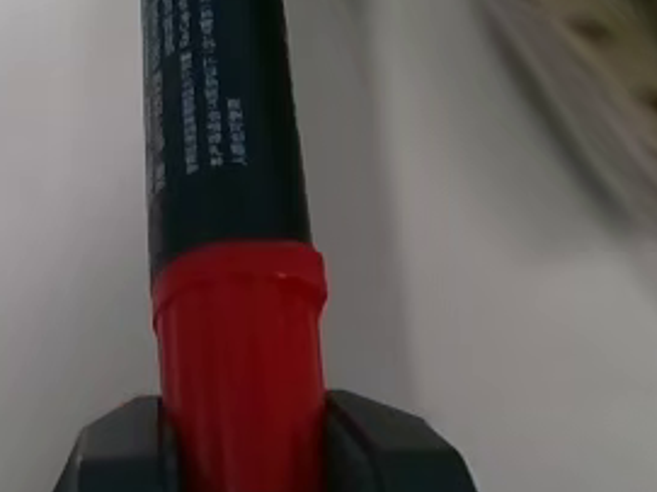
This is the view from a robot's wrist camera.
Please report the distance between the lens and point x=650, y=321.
12.7 centimetres
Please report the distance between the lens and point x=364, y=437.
8.1 centimetres
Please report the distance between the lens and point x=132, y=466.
7.4 centimetres
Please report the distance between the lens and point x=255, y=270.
9.3 centimetres
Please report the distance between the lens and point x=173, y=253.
9.5 centimetres
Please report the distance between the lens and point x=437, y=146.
14.5 centimetres
